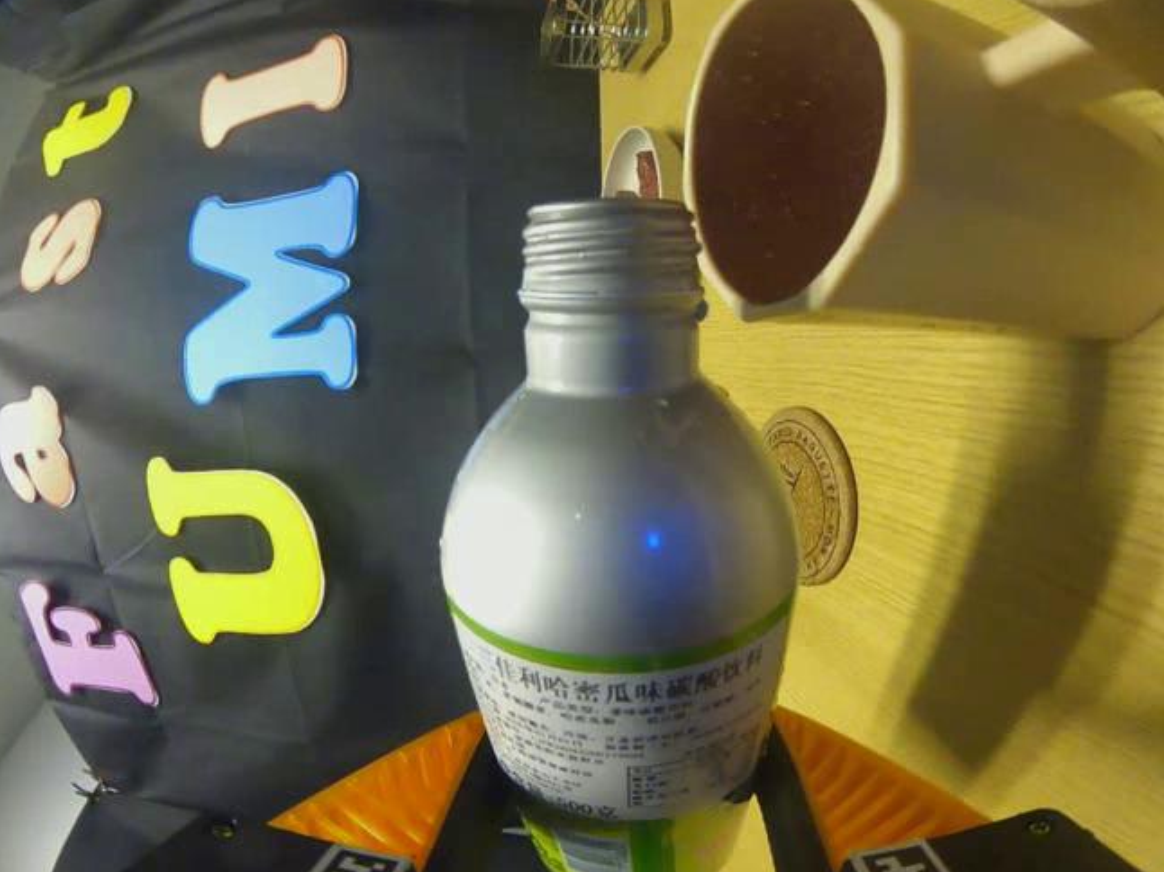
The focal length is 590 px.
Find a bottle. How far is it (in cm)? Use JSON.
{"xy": [618, 532], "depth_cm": 7.8}
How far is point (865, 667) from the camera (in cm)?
25.4
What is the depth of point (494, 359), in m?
0.731
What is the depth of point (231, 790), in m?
0.770
